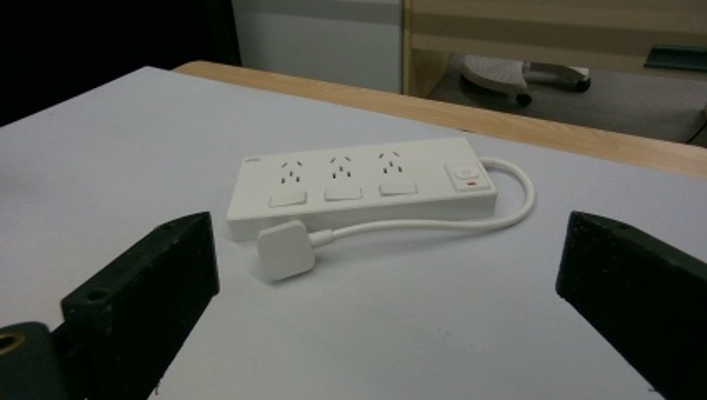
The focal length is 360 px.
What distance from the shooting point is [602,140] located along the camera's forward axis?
1.309 ft

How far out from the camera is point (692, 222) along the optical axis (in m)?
0.274

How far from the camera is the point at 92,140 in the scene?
0.440m

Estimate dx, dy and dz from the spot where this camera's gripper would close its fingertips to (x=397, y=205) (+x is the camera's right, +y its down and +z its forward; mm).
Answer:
(26, -2, 168)

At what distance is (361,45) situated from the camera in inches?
60.24

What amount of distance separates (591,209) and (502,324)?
0.463 ft

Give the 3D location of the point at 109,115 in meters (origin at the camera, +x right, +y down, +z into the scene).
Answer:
(-0.333, -0.115, 0.492)

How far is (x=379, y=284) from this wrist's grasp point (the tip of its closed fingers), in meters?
0.150

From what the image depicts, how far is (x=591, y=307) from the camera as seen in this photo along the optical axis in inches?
3.30

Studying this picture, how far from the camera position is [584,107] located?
1.637 metres

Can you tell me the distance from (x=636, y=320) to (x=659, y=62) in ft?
4.775

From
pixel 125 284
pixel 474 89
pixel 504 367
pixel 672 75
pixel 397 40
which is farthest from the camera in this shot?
pixel 474 89

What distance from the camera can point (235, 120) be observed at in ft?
1.487

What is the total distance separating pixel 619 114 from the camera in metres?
1.576

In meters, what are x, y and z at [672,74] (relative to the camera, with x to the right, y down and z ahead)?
(0.999, -0.392, 1.125)

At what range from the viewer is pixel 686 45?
42.25 inches

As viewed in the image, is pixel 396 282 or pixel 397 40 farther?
pixel 397 40

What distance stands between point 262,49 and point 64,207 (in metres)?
1.613

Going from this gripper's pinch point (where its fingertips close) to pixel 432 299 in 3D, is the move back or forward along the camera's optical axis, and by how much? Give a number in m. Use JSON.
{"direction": "forward", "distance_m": 0.128}

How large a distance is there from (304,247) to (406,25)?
4.568 ft

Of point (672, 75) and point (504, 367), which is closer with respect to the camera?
point (504, 367)

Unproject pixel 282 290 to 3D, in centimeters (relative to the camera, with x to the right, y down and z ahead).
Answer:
(-4.9, 6.4, 25.4)

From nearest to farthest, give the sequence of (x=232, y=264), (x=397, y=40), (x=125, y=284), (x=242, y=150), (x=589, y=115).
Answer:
(x=125, y=284)
(x=232, y=264)
(x=242, y=150)
(x=397, y=40)
(x=589, y=115)

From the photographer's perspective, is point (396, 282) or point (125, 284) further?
point (396, 282)

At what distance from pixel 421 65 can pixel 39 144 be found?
57.53 inches

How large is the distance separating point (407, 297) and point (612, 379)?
119 mm

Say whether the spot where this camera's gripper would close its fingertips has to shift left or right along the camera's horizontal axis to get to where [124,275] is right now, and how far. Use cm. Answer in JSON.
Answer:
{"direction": "left", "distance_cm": 5.0}
